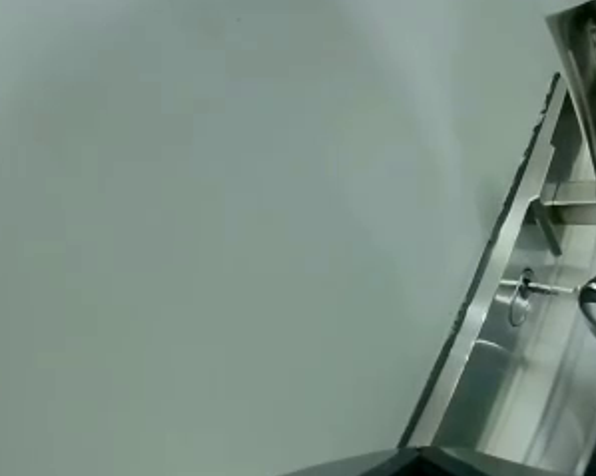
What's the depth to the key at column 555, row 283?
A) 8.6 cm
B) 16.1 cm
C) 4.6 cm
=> B) 16.1 cm
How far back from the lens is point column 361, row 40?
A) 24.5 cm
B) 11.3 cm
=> B) 11.3 cm
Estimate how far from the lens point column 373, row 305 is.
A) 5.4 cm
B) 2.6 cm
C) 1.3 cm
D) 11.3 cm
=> D) 11.3 cm
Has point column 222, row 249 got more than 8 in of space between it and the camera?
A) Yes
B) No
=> B) No
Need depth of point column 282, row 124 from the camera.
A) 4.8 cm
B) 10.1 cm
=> B) 10.1 cm
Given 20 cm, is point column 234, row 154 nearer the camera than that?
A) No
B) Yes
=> B) Yes
